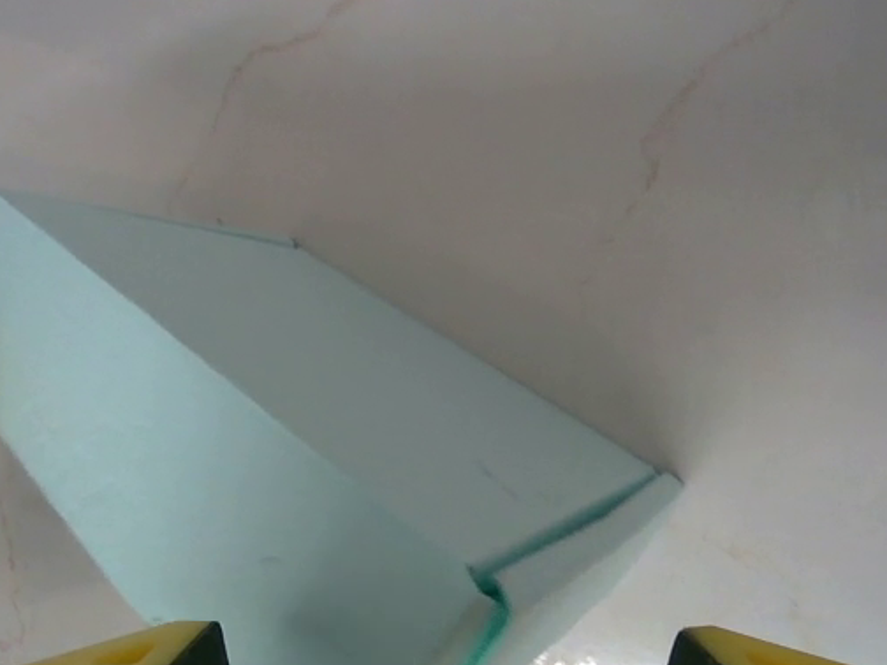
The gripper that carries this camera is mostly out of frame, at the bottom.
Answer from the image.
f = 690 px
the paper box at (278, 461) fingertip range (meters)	0.039
